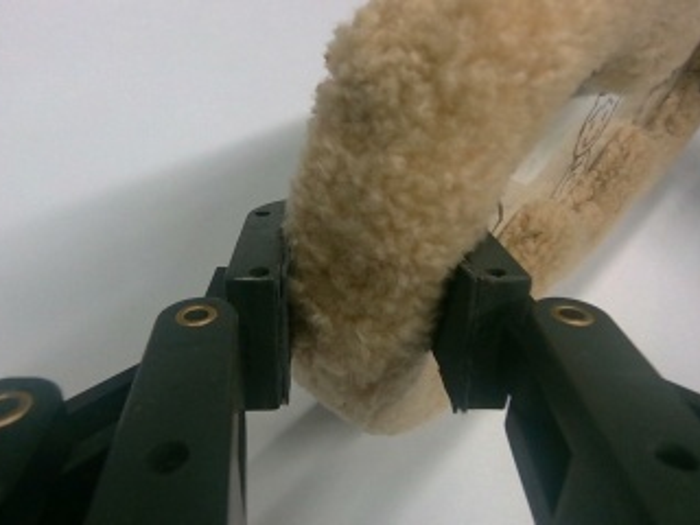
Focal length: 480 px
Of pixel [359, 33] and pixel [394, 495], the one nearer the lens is pixel [359, 33].
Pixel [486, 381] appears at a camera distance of 3.5 inches.
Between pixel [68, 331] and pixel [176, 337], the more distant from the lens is pixel [68, 331].
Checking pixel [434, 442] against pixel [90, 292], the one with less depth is pixel [90, 292].
